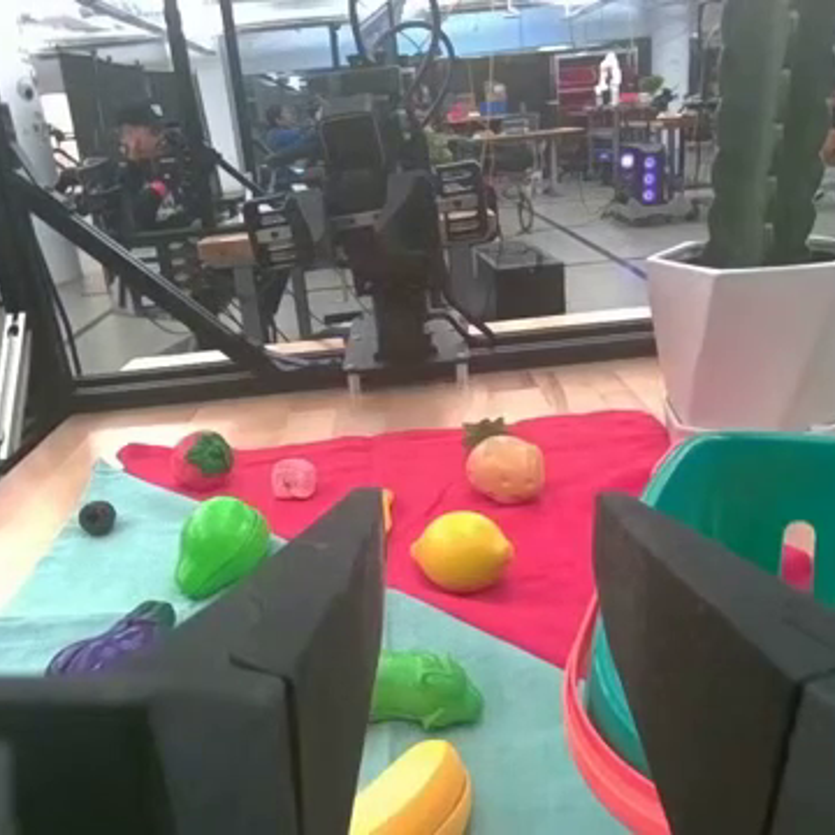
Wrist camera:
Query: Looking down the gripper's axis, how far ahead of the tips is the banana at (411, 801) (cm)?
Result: 10.0 centimetres
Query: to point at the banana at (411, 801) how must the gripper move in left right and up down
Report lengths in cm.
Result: left by 1.6 centimetres; down by 15.9 centimetres
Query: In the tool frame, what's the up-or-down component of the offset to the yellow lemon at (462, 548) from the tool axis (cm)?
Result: down by 15.2 centimetres
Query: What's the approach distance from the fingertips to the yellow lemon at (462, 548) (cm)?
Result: 25.8 centimetres
